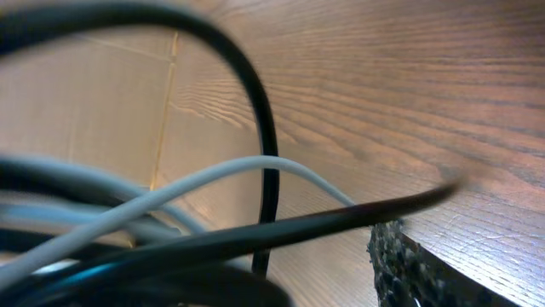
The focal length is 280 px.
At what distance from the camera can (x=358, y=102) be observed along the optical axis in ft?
0.91

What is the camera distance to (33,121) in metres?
0.65

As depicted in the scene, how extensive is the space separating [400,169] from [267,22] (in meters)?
0.31

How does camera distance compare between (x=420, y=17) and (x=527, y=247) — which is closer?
(x=527, y=247)

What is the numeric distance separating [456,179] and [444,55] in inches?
3.82

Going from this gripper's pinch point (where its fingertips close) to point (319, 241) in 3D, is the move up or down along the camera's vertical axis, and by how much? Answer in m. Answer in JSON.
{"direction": "down", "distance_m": 0.063}

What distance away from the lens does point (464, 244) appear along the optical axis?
194mm

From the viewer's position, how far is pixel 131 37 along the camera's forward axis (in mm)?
731

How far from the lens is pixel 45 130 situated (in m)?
0.67

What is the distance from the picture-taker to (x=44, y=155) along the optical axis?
0.68 metres

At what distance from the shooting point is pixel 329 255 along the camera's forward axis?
11.35 inches

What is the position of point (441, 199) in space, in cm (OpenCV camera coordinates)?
(13.0, 3.6, 20.8)

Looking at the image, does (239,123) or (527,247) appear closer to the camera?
(527,247)

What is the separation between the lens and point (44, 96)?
2.145 ft

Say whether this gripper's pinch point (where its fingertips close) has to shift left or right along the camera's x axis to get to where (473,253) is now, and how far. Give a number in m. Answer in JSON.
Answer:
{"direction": "right", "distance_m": 0.141}

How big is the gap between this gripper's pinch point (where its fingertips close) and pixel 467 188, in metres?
0.17

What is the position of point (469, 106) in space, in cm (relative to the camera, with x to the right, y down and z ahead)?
(14.5, -3.3, 19.9)

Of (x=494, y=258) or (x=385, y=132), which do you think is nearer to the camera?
(x=494, y=258)

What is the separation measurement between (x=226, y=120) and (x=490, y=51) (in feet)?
1.27

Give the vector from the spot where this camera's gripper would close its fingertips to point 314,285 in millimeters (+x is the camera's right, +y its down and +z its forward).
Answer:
(49, 110, 206)

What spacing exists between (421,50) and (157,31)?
73.5 cm

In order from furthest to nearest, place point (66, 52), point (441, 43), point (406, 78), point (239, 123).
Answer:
1. point (66, 52)
2. point (239, 123)
3. point (406, 78)
4. point (441, 43)

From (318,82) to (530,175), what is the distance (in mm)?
209

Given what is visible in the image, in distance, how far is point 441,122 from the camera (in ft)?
0.70

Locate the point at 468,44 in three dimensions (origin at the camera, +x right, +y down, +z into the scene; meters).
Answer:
(0.147, -0.080, 0.203)

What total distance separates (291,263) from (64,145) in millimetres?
674

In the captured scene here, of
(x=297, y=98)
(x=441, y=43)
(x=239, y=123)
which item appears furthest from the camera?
(x=239, y=123)
